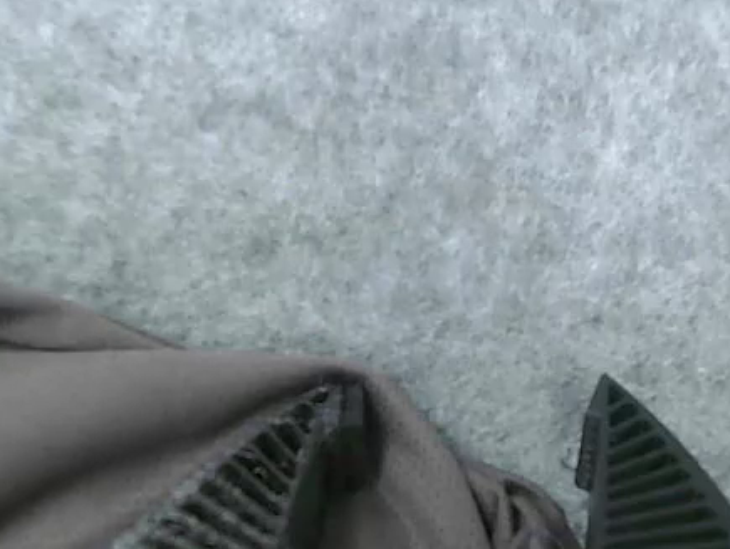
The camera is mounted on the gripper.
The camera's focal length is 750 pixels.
Question: Is it more than 25 centimetres from the camera to the surface at (287,467)?
Answer: no

Question: what is distance between the surface at (331,397) and the surface at (413,445)
(in centimeters) Number only.
Answer: 1.7

Question: Not the pixel distance, the real one: how far is the surface at (177,244) from the surface at (487,78), in centimeters? Number only.
Answer: 6.6

Question: Given 19 centimetres, is the surface at (331,397) nearer the camera than that?
Answer: yes

Question: What depth would a depth sensor at the camera report for the surface at (103,118), in centimeters? Number only.
Answer: 14.6

Question: what depth is the surface at (487,78) at
(in centimeters) Number only.
Answer: 14.2

Question: Any idea how far the surface at (287,467) is from the surface at (103,118), in centimeters? Number only.
Answer: 7.6

Question: How far off is the surface at (668,267) from whoever took this picture, in centimeters? Number only.
Answer: 14.1

